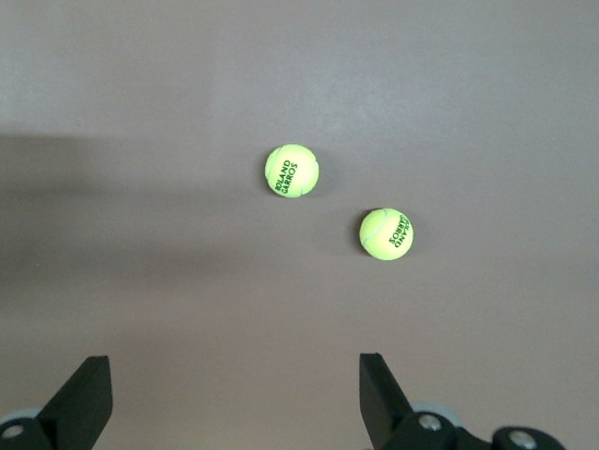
Q: Does aligning the hand with the tennis ball at (290, 165) involve moving right?
A: yes
Q: How far does the hand have to reach forward to get level with the tennis ball at (290, 165)?
A: 0.362 metres
